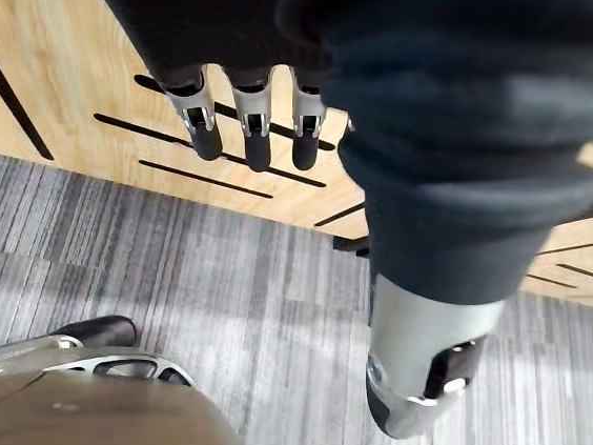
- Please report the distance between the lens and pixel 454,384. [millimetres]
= 83
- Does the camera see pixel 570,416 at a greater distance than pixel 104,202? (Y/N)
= Y
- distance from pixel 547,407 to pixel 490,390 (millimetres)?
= 271
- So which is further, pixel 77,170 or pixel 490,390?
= pixel 490,390
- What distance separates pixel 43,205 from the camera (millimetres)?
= 551
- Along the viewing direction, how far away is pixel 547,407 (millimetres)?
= 970
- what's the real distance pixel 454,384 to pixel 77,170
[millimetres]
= 620
